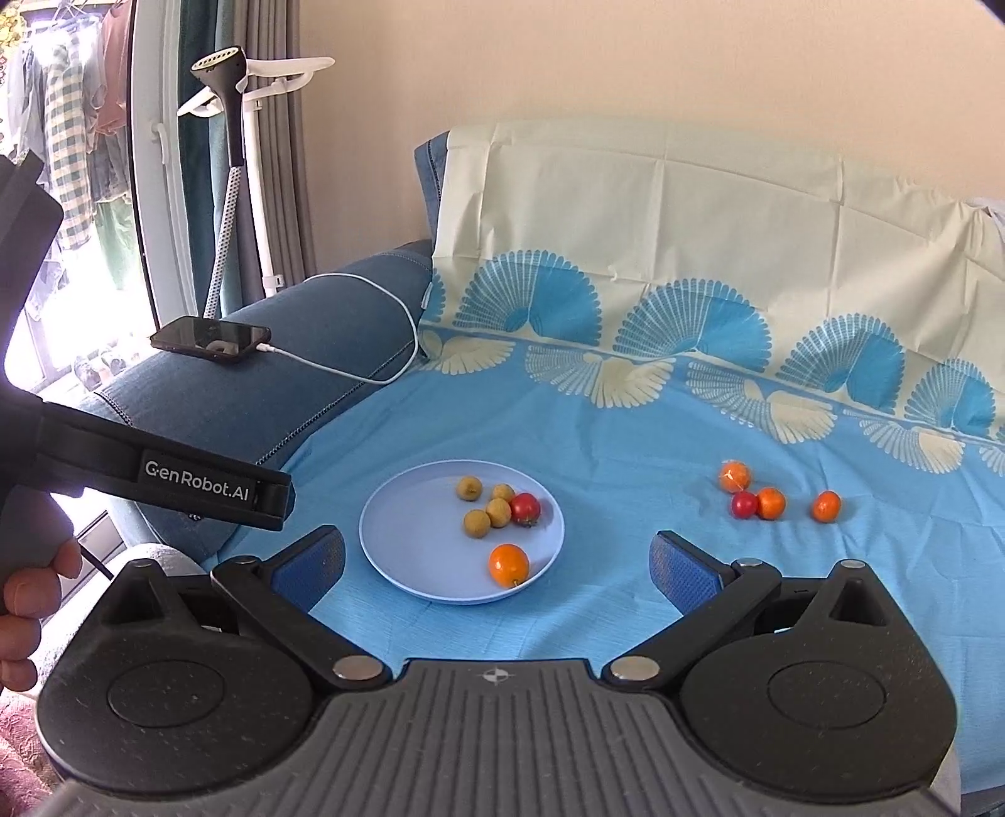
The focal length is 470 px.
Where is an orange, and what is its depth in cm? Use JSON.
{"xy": [509, 563], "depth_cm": 38.9}
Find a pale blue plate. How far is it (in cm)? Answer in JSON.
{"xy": [409, 541], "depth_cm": 44.0}
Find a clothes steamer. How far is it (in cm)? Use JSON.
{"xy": [233, 158], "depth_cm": 71.3}
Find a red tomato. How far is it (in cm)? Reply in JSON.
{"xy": [525, 508], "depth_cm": 45.8}
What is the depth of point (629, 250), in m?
0.717
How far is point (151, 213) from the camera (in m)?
0.856
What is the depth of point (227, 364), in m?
0.452
